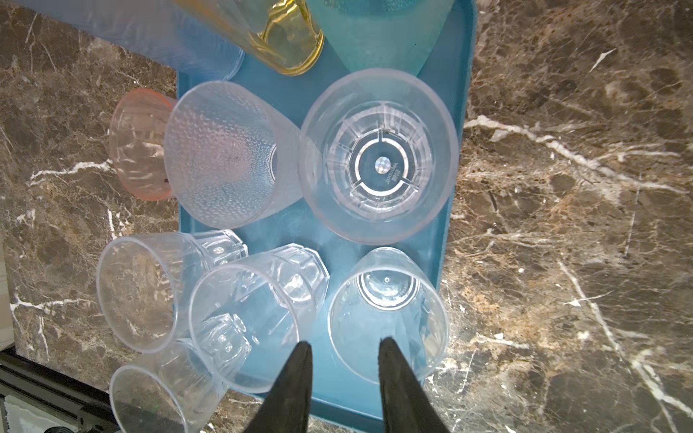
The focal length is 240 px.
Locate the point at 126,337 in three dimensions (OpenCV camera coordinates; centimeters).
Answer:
(-17.3, 9.1, 19.1)

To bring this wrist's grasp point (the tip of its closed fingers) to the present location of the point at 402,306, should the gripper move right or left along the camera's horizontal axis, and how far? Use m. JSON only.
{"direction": "right", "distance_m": 0.053}

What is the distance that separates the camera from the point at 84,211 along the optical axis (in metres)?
0.318

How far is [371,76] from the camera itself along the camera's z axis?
12.3 cm

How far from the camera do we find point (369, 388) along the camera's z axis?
24.5 cm

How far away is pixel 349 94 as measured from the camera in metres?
0.135

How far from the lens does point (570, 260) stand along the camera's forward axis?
193 mm

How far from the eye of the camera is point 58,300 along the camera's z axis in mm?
354

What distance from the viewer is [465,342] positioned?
0.221m

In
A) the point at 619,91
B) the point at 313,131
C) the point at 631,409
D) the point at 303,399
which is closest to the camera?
the point at 303,399

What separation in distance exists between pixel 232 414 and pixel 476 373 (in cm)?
28.9

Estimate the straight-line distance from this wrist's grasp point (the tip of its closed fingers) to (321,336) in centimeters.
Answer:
17.0

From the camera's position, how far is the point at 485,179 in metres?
0.201

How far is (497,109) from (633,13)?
3.79 inches

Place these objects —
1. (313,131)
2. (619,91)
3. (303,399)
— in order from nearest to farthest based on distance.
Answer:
(303,399)
(313,131)
(619,91)

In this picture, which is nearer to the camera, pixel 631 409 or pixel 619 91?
pixel 619 91

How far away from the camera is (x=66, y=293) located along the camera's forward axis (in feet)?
1.142

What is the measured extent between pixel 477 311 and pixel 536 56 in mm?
197

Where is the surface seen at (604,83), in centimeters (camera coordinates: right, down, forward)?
(18.6, -8.8, 17.5)

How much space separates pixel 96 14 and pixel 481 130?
0.261 metres

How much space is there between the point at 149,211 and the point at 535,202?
1.313 feet

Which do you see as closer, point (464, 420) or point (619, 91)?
point (619, 91)

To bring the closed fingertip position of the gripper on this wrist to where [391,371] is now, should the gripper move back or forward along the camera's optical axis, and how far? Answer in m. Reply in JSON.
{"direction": "back", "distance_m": 0.019}

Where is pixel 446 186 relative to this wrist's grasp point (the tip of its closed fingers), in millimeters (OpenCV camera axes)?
(51, -63, 26)

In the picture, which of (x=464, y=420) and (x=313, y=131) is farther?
(x=464, y=420)

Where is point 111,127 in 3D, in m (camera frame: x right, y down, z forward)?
(-0.176, -0.061, 0.182)

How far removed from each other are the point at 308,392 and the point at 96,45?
41.1cm
